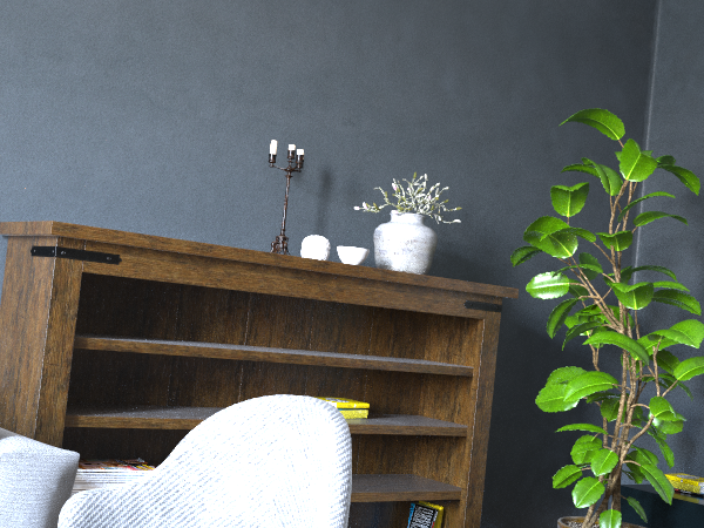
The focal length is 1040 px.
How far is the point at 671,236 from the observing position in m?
5.13

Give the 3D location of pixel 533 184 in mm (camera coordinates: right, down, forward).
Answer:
(830, -363, 4810)

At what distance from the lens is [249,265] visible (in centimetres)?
336

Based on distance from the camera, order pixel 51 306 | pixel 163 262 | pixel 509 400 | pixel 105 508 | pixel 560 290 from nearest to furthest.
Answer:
pixel 105 508 → pixel 51 306 → pixel 163 262 → pixel 560 290 → pixel 509 400

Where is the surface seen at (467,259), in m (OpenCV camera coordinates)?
(0.50, -0.02, 4.56)

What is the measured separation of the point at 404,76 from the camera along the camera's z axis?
4.31m

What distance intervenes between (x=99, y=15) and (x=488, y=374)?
6.43 feet

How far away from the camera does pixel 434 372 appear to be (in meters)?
3.92

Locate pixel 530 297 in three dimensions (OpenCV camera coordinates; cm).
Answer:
(82, 15, 482)

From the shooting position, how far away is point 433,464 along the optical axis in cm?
424

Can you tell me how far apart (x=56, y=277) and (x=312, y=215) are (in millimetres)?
1305

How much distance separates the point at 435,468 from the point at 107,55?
2064 mm

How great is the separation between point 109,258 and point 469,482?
1731mm

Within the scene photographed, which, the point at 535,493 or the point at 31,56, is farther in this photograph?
the point at 535,493

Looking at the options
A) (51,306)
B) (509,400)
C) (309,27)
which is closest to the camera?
(51,306)

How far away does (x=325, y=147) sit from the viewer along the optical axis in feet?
13.4

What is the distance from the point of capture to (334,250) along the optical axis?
13.5 ft

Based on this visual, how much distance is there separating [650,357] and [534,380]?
862mm

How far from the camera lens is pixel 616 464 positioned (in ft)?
12.6

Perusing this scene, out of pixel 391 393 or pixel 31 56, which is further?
pixel 391 393

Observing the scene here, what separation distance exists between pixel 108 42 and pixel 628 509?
289 cm

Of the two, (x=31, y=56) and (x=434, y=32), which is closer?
(x=31, y=56)

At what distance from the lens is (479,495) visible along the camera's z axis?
159 inches
